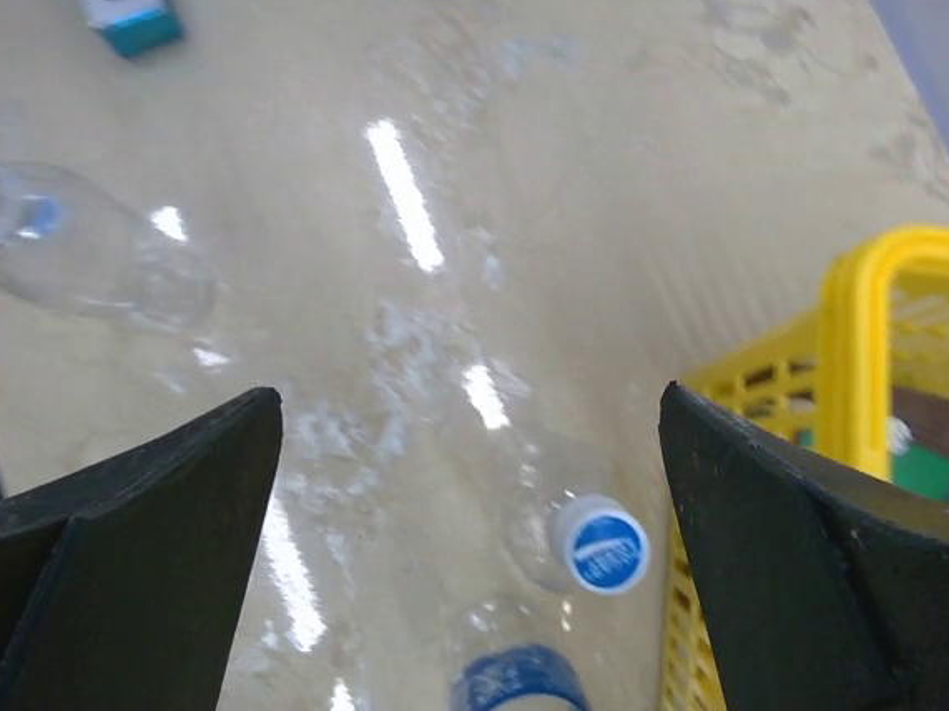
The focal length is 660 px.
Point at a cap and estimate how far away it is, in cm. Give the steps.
Location: (602, 545)
Endpoints: (570, 572), (631, 515)
Span in pixels = sqrt((631 - 570)**2 + (572 - 515)**2) = 83 px
True span ~ 2.9 cm
Distance = focal length * true span / span in pixels = 660 * 2.9 / 83 = 23.1 cm
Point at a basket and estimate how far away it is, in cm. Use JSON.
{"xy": [909, 304], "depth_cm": 25.7}
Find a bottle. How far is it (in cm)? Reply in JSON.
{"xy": [40, 233], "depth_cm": 27.0}
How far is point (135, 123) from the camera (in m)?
0.45
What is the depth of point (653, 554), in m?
0.43
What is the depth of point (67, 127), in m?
0.45
